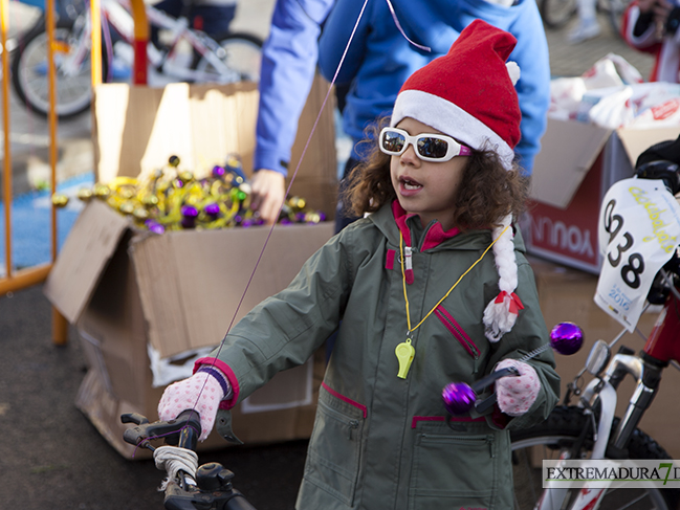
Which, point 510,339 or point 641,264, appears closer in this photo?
point 510,339

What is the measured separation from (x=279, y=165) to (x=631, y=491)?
4.84 feet

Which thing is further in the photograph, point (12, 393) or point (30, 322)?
point (30, 322)

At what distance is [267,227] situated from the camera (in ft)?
9.10

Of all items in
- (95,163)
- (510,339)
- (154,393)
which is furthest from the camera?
(95,163)

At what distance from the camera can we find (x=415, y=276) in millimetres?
1576

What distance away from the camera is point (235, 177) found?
3174mm

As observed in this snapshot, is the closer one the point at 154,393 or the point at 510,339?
the point at 510,339

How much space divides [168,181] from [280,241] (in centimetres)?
63

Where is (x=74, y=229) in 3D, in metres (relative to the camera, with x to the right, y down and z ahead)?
(-1.06, -0.10, 3.15)

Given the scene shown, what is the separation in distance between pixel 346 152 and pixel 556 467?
361 centimetres

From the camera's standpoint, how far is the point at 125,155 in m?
3.36

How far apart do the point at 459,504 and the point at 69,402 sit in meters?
2.21

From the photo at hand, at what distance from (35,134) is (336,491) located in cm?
599

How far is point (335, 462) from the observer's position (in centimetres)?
161

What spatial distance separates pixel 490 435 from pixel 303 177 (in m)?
2.25

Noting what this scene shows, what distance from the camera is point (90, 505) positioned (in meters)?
2.65

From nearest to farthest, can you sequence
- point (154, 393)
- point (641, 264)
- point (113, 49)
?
point (641, 264) → point (154, 393) → point (113, 49)

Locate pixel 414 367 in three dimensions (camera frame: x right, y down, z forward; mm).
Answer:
(148, 222, 1549)

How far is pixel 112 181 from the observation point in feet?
10.7

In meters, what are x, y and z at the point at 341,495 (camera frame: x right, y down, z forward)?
(0.00, 0.49, 1.59)

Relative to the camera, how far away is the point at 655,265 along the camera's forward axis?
1.81 meters

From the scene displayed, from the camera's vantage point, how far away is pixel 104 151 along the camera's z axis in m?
3.29
